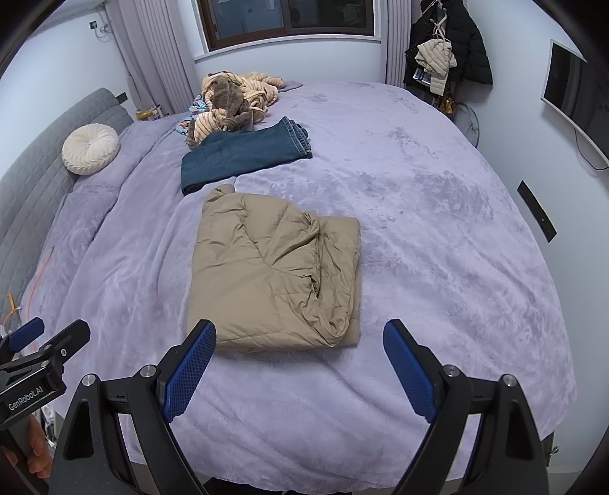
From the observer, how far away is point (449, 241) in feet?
1.448

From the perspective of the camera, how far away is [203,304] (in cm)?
32.4

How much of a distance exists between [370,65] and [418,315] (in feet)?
6.389

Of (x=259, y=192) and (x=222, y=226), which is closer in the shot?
(x=222, y=226)

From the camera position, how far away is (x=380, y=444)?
250 mm

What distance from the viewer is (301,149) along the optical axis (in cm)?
66.6

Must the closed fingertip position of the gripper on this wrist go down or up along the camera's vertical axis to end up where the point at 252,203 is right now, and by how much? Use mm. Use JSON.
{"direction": "up", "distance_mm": 136}

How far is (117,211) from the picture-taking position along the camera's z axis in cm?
62.8

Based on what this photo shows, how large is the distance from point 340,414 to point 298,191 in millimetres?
504

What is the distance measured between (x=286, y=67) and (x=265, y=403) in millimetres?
2042

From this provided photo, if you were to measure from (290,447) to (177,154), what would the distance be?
967 mm

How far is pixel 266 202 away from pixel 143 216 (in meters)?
0.466

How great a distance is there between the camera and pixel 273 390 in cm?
31.8

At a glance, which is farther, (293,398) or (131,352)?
(131,352)

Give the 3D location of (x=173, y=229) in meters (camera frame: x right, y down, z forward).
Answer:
(-0.319, -0.078, 0.548)

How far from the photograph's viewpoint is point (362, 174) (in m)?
0.594

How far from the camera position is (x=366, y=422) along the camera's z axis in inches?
10.56

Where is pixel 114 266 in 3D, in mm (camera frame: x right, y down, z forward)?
(-503, 20, 507)

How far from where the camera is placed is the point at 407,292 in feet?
1.261

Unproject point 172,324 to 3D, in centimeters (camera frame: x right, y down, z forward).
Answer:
(-24.4, 12.9, 40.2)

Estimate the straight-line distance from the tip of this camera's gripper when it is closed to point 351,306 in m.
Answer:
0.181

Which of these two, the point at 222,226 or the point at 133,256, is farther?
the point at 133,256

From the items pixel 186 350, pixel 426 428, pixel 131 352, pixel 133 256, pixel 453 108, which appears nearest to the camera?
pixel 186 350

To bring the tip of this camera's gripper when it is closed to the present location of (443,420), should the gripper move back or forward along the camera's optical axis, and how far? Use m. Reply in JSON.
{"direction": "back", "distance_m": 0.082}

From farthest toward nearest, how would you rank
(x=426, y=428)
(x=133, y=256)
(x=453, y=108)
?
(x=453, y=108) > (x=133, y=256) > (x=426, y=428)

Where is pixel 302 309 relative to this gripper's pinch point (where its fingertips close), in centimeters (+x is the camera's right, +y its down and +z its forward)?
(0.7, 2.7, 16.0)

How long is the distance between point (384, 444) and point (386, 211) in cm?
46.7
